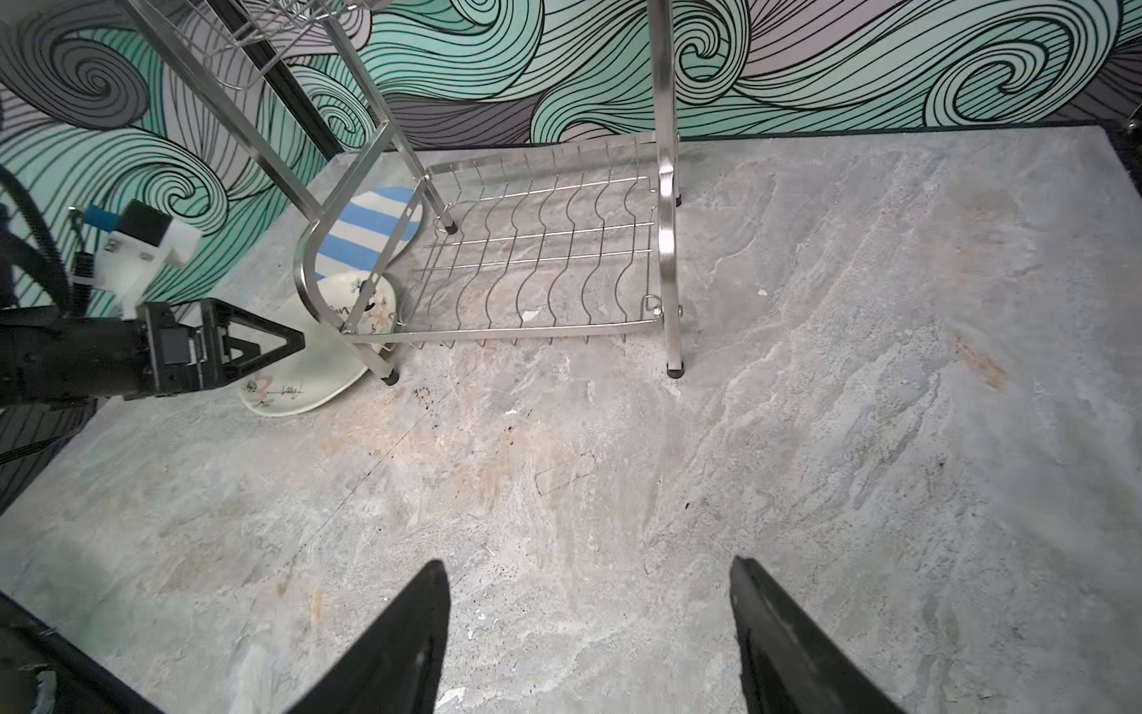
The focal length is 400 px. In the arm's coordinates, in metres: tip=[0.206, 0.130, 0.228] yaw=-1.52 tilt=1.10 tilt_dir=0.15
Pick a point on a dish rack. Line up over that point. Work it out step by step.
Dish rack: pixel (545, 251)
Going straight down, the gripper lands at: (651, 630)
Offset right in the image ≈ -0.092 m
Offset up in the image ≈ 0.374 m
Image right, in the arm's axes = (cos(yaw), sin(yaw)) = (cos(-1.52), sin(-1.52)) = (0.051, -0.999)
Image up, in the arm's axes = (-sin(yaw), cos(yaw)) = (0.999, 0.051)
Move = offset right · image right + offset up · image up = -0.092 · (0.051, -0.999) + 0.374 · (0.999, 0.051) = (0.369, 0.111) m
Goal = tip + move = (0.206, 0.130) + (0.369, 0.111) = (0.575, 0.241) m
Distance to move = √(0.369² + 0.111²) = 0.385 m
Lined up already (within 0.02 m)? 0.385 ≥ 0.02, so no
